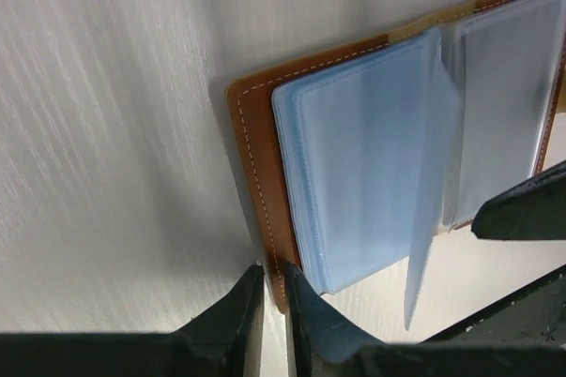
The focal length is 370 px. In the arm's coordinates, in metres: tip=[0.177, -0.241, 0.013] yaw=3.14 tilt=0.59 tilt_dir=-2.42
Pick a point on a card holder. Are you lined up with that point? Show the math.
Card holder: at (414, 52)
Going straight down, the gripper lands at: (272, 272)
Gap right in the picture ≈ 0.049 m
Gap up in the picture ≈ 0.080 m
Picture right, in the arm's axes = (cos(yaw), sin(yaw)) = (cos(3.14), sin(3.14)) = (-1.000, 0.002)
Picture up, in the arm's axes = (-sin(yaw), cos(yaw)) = (-0.002, -1.000)
Move = gap right × picture right + gap up × picture up = 0.049 × (-1.000, 0.002) + 0.080 × (-0.002, -1.000) = (-0.049, -0.080) m
Target = tip + move = (0.177, -0.241) + (-0.049, -0.080) = (0.128, -0.321) m
Distance to move = √((-0.049)² + (-0.080)²) = 0.094 m
Lined up (within 0.02 m)? 0.094 ≥ 0.02, so no
